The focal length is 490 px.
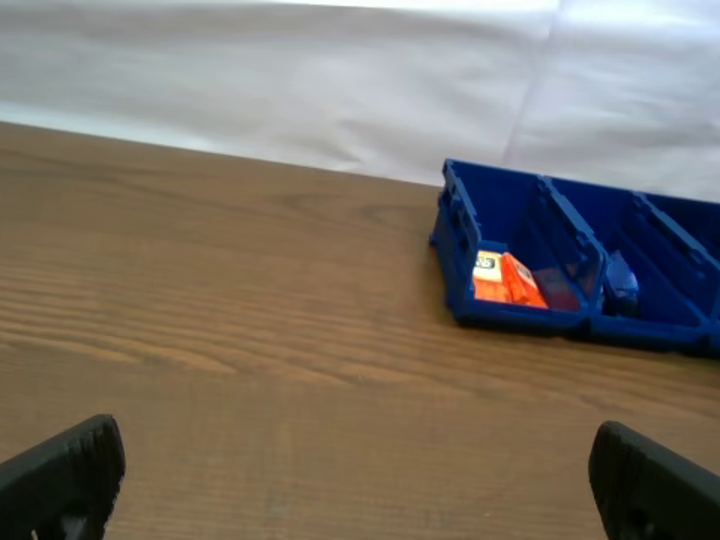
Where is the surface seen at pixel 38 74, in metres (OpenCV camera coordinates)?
(-0.364, -0.221, 0.536)

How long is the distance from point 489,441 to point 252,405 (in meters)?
0.148

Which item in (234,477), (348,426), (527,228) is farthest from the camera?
(527,228)

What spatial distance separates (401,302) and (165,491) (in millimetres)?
229

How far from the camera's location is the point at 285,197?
52.4 centimetres

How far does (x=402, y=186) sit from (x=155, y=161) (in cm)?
29.0

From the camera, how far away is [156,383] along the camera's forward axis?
11.57 inches

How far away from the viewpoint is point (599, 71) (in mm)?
544

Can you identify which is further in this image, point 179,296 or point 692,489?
point 179,296

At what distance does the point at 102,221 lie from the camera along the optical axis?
0.427 metres

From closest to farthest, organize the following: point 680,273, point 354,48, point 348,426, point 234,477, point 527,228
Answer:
point 234,477, point 348,426, point 680,273, point 527,228, point 354,48

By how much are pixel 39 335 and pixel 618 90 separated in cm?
61.1

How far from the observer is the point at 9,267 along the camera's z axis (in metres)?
0.355

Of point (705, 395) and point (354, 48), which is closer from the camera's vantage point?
point (705, 395)

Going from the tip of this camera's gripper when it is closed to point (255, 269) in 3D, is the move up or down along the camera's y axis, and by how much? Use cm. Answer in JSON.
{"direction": "up", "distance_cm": 3.7}

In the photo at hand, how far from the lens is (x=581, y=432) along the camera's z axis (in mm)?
323

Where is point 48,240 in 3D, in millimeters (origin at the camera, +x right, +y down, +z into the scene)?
(-255, -24, 389)

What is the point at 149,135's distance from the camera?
1.889 ft

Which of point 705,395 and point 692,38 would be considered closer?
point 705,395

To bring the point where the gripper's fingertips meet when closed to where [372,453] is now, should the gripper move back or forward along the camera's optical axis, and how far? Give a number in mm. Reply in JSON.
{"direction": "forward", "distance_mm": 185}

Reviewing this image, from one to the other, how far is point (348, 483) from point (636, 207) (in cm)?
38.9

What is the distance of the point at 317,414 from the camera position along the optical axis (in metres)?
0.296

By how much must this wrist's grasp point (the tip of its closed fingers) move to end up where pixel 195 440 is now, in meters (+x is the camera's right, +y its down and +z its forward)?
(-0.089, 0.059, 0.170)

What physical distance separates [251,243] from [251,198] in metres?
0.090

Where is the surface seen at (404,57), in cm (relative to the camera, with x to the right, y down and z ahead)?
(4.8, -23.1, 53.0)

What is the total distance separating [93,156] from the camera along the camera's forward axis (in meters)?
0.526

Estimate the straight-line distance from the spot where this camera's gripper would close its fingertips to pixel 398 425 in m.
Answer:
0.215
